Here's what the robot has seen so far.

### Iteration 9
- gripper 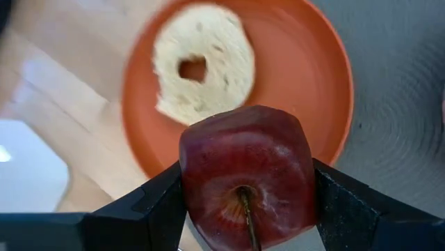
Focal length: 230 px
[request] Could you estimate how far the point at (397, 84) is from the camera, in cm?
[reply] That's 17.6 cm.
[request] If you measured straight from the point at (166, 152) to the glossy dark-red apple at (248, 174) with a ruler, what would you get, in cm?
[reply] It comes to 15.6 cm.
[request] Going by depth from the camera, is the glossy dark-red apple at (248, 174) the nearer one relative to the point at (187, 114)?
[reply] Yes
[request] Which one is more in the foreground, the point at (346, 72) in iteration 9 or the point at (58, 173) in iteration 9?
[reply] The point at (346, 72) in iteration 9, by the look of it.
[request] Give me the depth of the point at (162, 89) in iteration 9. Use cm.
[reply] I'd say 20.4 cm.

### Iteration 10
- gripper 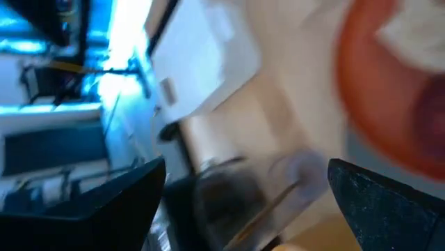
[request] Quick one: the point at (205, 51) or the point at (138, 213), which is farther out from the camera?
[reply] It's the point at (205, 51).

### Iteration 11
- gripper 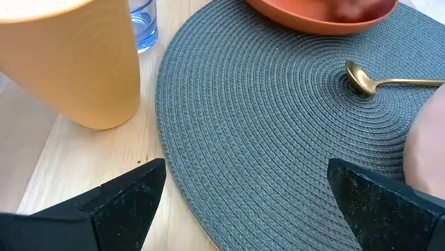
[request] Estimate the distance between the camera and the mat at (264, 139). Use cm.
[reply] 17.8 cm, roughly.
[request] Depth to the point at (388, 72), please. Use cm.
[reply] Roughly 23.2 cm from the viewpoint.
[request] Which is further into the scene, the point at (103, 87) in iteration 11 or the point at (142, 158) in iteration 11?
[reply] Probably the point at (142, 158) in iteration 11.

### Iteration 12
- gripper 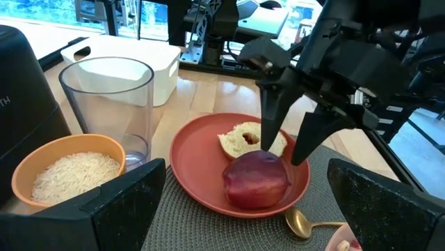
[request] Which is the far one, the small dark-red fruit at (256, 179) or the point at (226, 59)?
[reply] The point at (226, 59), it's more distant.
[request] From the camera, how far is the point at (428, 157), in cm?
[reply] It's roughly 182.7 cm from the lens.
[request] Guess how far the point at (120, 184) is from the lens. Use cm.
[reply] Its depth is about 7.6 cm.

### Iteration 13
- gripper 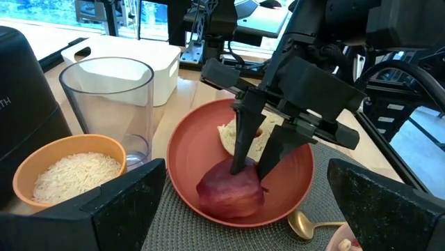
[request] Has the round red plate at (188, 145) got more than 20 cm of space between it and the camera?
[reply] Yes
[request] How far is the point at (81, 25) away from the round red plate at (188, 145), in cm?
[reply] About 325.2 cm apart.
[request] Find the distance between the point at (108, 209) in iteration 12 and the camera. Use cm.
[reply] It's about 6.4 cm away.
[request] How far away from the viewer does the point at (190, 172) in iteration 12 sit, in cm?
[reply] About 31.6 cm.
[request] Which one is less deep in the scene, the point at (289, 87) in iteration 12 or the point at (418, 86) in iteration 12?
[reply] Should be the point at (289, 87) in iteration 12.
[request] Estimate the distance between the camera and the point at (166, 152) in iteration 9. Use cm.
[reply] Roughly 22.4 cm from the viewpoint.
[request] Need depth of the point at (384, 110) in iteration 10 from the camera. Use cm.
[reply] Maybe 21.0 cm.
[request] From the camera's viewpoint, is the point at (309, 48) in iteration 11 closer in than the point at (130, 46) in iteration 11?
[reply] No
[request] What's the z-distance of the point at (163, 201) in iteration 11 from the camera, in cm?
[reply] 15.0 cm or so.
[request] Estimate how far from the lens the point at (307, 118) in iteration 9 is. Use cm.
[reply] It's about 18.8 cm away.
